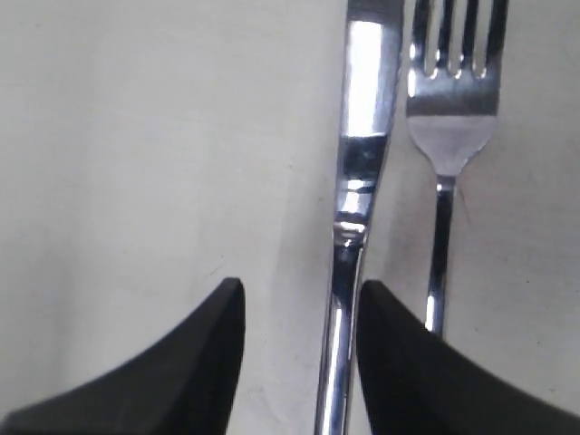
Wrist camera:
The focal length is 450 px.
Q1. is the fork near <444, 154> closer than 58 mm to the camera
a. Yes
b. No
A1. b.

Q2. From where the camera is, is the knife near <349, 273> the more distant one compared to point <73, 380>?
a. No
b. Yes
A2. a.

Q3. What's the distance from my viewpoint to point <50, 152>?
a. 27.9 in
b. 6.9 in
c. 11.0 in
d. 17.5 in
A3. b.

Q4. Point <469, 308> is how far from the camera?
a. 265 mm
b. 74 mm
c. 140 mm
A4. c.

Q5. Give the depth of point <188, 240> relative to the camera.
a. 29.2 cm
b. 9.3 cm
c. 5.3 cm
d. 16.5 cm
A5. d.

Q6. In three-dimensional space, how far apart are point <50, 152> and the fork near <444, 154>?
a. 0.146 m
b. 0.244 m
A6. a.

